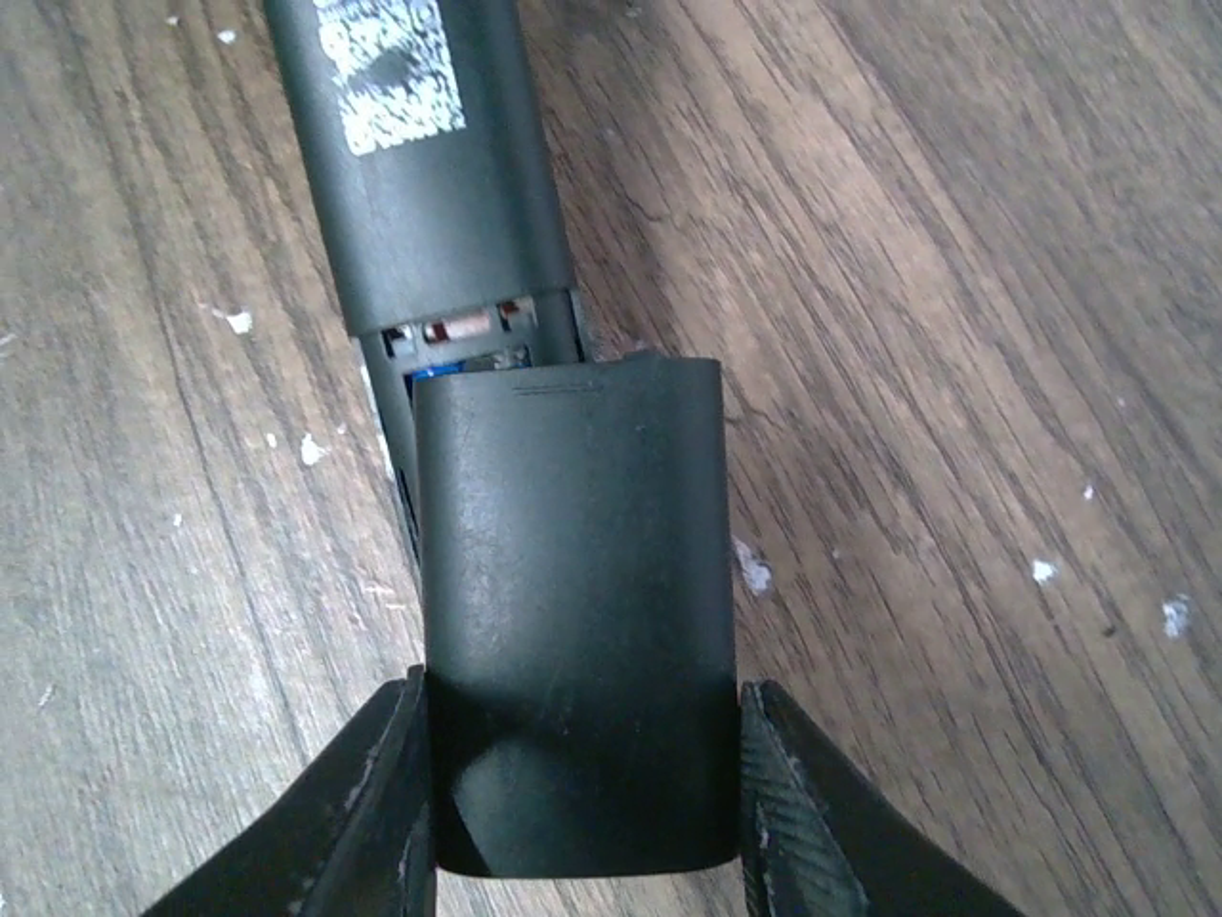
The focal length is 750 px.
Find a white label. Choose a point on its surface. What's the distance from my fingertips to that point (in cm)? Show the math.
Where the fingertips would meet: pixel (619, 727), depth ≈ 9.5 cm
White label: pixel (388, 48), depth ≈ 11.2 cm
Forward = object depth − fingertip depth = 11.2 − 9.5 = 1.7 cm
Right of the fingertips ≈ -3.5 cm
Down from the fingertips ≈ -9.7 cm
Straight-line distance = √(forward² + right² + down²) = √(1.7² + (-3.5)² + (-9.7)²) = 10.5 cm
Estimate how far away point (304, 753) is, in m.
0.141
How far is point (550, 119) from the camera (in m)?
0.158
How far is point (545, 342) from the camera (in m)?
0.120
